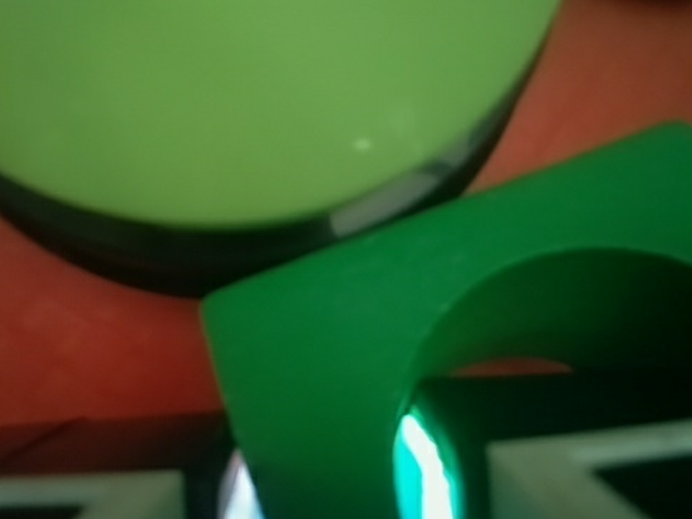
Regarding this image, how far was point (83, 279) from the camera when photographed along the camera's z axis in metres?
0.068

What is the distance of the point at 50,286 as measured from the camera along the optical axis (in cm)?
6.8

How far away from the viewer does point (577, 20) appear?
81mm

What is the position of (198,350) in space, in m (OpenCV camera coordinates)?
(-0.023, 0.014, 0.071)

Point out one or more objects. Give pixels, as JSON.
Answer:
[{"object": "dark green notched block", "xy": [331, 373]}]

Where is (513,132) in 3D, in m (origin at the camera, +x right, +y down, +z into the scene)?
(0.028, -0.021, 0.079)

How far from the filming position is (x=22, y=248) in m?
0.067

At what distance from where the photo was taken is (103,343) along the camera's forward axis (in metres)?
0.069

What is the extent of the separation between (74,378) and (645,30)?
115mm

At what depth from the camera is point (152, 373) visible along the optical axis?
0.230 feet

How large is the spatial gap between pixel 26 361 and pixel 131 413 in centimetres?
1.8

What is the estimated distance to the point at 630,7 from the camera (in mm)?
83

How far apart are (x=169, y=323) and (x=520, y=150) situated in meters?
0.064

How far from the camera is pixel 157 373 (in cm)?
7.0
